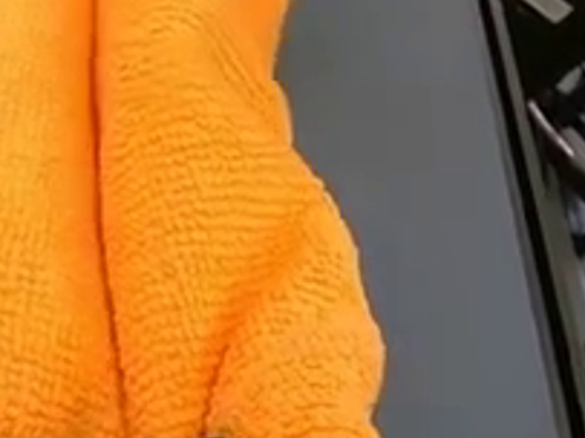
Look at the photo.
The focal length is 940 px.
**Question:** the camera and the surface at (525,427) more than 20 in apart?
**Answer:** Nope

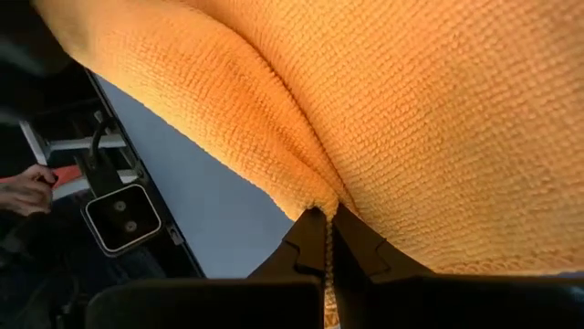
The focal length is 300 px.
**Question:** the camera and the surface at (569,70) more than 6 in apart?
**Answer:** Nope

